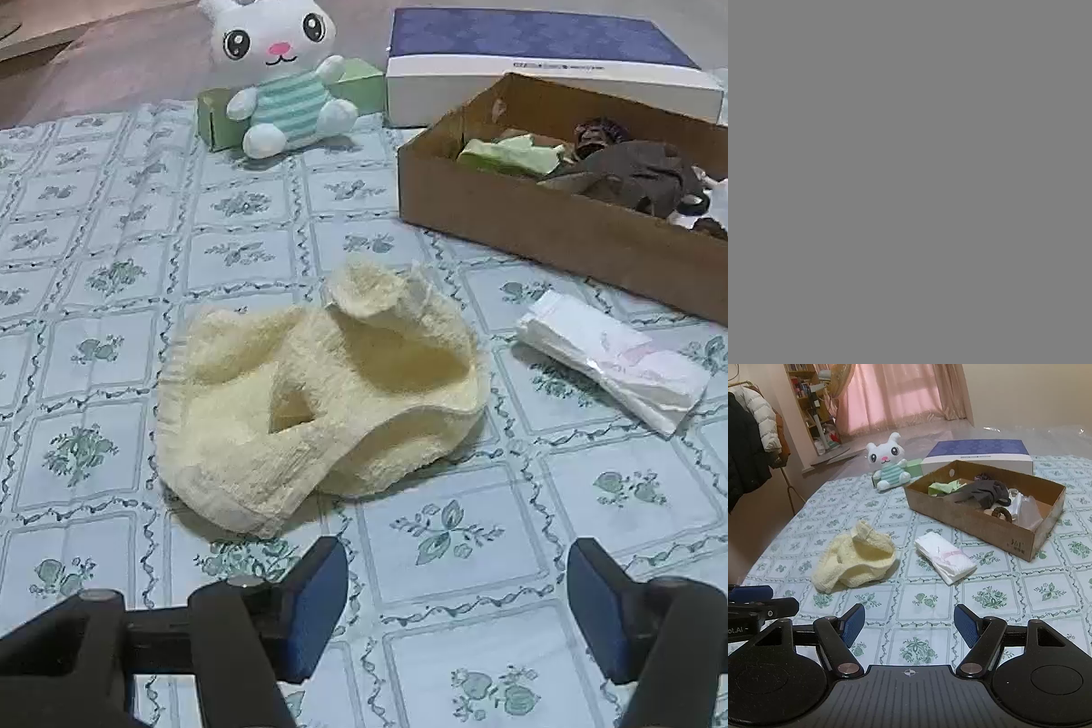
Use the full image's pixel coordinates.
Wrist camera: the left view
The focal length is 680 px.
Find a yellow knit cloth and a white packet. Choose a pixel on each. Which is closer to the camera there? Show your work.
Yellow knit cloth: at (315, 411), depth ≈ 33.1 cm
White packet: at (614, 371), depth ≈ 39.1 cm
Comparison: 33.1 < 39.1
Answer: yellow knit cloth
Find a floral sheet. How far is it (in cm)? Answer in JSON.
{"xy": [23, 374], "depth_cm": 39.2}
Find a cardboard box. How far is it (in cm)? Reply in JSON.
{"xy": [623, 248], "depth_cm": 45.1}
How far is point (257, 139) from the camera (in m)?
0.578
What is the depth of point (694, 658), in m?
0.077
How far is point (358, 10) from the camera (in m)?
0.965
